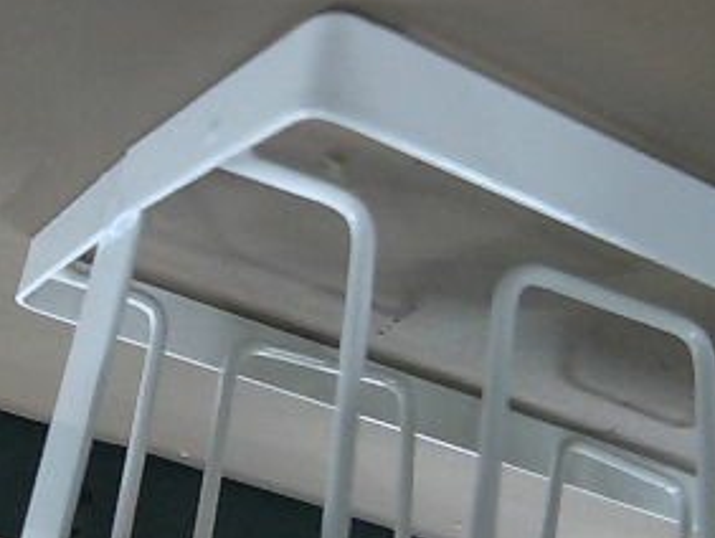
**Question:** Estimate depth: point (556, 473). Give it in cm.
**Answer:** 28.1

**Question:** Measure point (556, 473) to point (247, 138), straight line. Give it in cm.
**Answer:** 15.9

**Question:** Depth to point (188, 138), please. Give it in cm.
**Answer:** 16.8

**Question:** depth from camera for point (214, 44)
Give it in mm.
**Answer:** 157

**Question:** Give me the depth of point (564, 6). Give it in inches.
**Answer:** 5.4

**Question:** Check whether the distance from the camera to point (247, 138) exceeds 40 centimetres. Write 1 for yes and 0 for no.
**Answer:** 0

